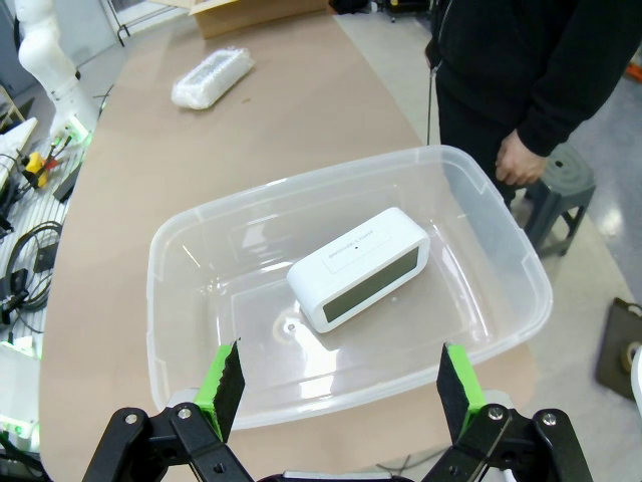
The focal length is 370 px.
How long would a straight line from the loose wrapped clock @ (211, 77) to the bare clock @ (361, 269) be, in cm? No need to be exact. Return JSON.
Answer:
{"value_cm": 48}
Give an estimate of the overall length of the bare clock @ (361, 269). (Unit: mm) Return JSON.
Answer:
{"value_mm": 133}
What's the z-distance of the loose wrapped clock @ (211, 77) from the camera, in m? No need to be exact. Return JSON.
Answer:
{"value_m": 0.59}
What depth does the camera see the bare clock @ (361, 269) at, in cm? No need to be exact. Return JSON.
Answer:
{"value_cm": 32}
